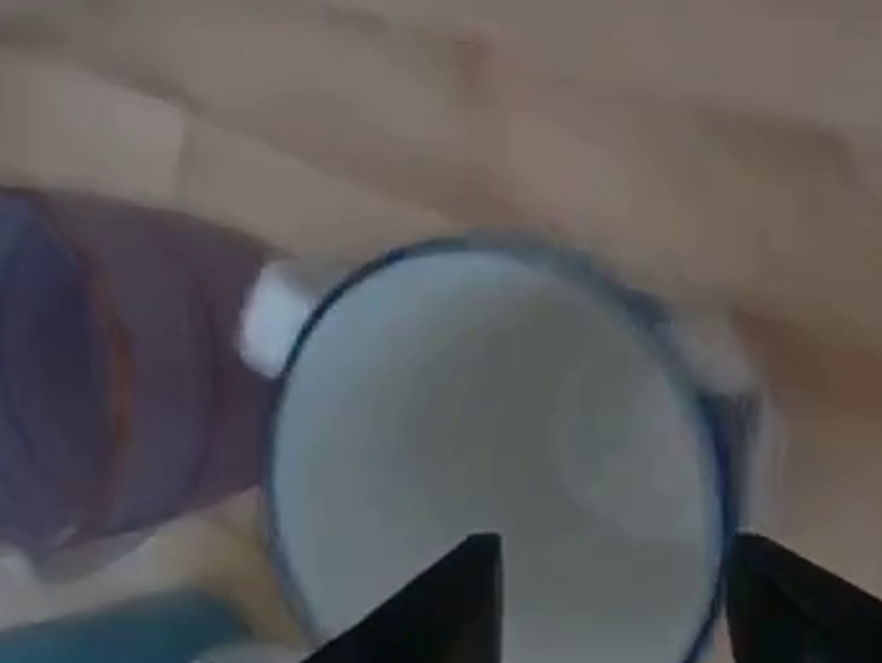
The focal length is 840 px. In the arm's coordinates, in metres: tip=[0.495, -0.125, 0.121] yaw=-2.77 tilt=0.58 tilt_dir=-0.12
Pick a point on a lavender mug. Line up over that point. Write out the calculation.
Lavender mug: pixel (32, 383)
Going straight down, the gripper lands at: (835, 469)
Error right in the picture ≈ -0.175 m
Error up in the picture ≈ 0.023 m
Picture right, in the arm's axes = (cos(yaw), sin(yaw)) = (cos(-2.77), sin(-2.77)) = (-0.932, -0.363)
Picture up, in the arm's axes = (-sin(yaw), cos(yaw)) = (0.363, -0.932)
Move = error right × picture right + error up × picture up = -0.175 × (-0.932, -0.363) + 0.023 × (0.363, -0.932) = (0.171, 0.042) m
New position = tip + move = (0.495, -0.125) + (0.171, 0.042) = (0.666, -0.083) m
Distance to move = √(0.171² + 0.042²) = 0.176 m
Lined up already (within 0.02 m)? 0.176 ≥ 0.02, so no
